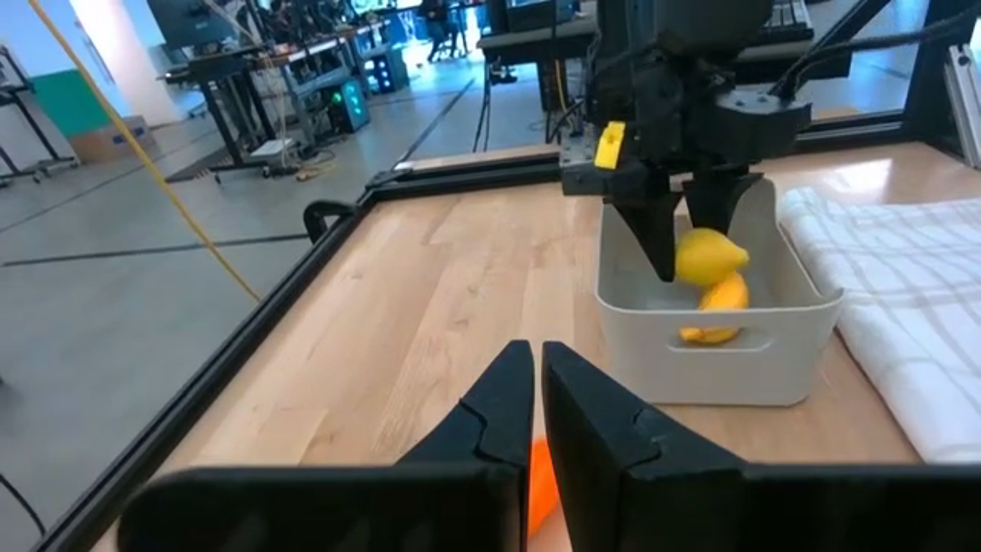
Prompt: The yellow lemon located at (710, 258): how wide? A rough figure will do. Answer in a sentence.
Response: To grasp the yellow lemon located at (710, 258), the gripper must open about 0.05 m.

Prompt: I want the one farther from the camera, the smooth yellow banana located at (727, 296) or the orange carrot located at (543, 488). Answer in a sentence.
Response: As for the smooth yellow banana located at (727, 296) and the orange carrot located at (543, 488), the farther away is the smooth yellow banana.

